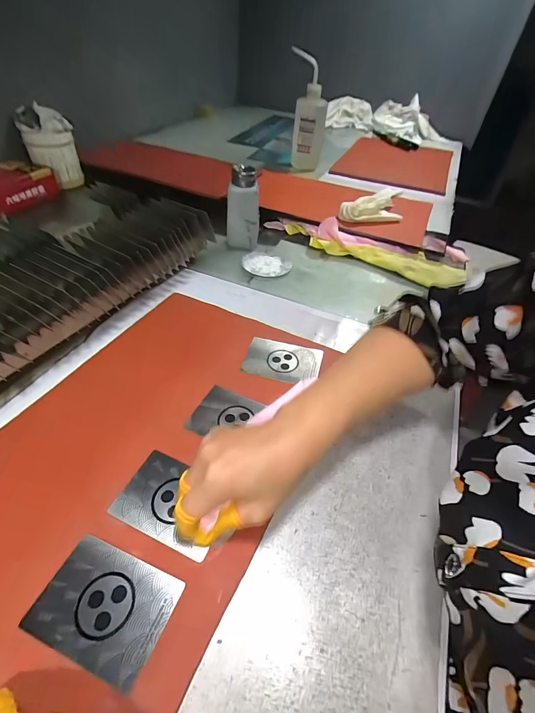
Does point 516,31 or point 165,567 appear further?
point 516,31

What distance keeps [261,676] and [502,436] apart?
0.21 metres

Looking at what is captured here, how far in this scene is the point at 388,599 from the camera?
0.836 feet

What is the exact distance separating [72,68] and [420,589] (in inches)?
65.53

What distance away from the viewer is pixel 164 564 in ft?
0.84

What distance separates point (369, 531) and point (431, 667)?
0.09m

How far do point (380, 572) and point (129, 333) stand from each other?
366 millimetres

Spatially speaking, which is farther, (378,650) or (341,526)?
(341,526)

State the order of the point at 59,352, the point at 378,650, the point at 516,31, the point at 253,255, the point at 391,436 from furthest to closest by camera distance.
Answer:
1. the point at 516,31
2. the point at 253,255
3. the point at 59,352
4. the point at 391,436
5. the point at 378,650

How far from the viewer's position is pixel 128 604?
0.779ft

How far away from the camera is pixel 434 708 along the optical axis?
0.22 metres

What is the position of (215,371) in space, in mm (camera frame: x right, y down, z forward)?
(-59, 17, 393)

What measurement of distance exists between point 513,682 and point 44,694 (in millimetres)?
249

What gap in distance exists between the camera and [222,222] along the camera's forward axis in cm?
67.9

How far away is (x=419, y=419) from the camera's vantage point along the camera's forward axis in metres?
0.38

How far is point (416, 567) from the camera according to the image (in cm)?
27.0

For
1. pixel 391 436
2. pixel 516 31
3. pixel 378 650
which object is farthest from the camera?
pixel 516 31

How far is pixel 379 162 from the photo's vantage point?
103.6 centimetres

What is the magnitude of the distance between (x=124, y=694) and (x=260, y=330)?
0.35m

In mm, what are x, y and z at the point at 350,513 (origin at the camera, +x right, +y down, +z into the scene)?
(72, 135, 299)

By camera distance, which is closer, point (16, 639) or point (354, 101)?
point (16, 639)

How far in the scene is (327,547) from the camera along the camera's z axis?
10.95 inches

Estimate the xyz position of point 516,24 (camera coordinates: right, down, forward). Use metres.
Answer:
(0.808, -1.075, 1.128)
